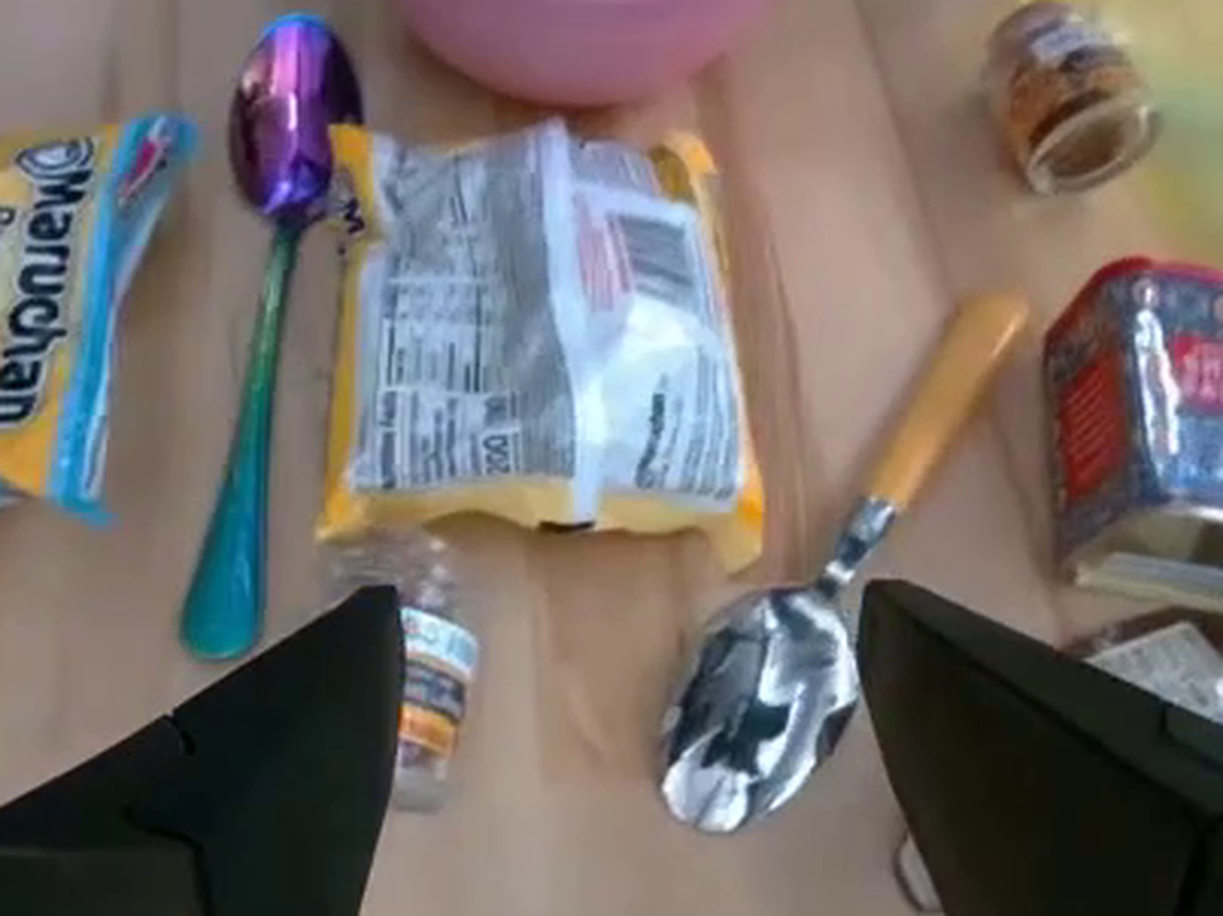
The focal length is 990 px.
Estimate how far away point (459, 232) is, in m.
0.265
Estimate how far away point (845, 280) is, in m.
0.313
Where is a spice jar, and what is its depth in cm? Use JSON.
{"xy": [1063, 80], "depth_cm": 31.2}
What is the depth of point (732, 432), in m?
0.252
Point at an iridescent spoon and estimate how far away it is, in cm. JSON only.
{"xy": [295, 98], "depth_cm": 29.9}
